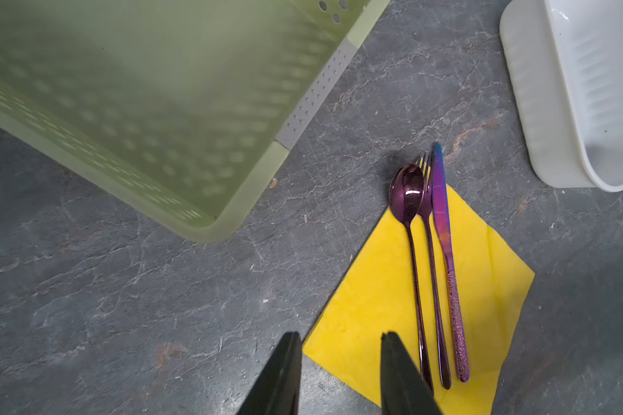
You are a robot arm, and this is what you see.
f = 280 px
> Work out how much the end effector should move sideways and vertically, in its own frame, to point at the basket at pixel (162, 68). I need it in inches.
left: 5.2 inches, up: 2.8 inches
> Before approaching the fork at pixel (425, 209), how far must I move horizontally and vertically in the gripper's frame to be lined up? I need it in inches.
right: 3.5 inches, down: 2.0 inches
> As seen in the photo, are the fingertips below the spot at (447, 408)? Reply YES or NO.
NO
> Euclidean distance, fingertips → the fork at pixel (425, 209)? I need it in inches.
8.1 inches
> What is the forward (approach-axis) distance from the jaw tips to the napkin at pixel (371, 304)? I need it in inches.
4.8 inches
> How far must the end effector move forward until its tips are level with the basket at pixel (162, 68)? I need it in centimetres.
16.9 centimetres
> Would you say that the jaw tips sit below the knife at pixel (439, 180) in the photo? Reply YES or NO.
YES
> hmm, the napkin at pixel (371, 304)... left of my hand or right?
right
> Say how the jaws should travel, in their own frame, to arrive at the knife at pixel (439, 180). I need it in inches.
right: 4.2 inches, down: 1.2 inches, forward: 7.9 inches
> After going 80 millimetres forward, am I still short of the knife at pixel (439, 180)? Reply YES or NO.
YES
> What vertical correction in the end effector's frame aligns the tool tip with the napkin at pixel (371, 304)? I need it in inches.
down: 4.4 inches
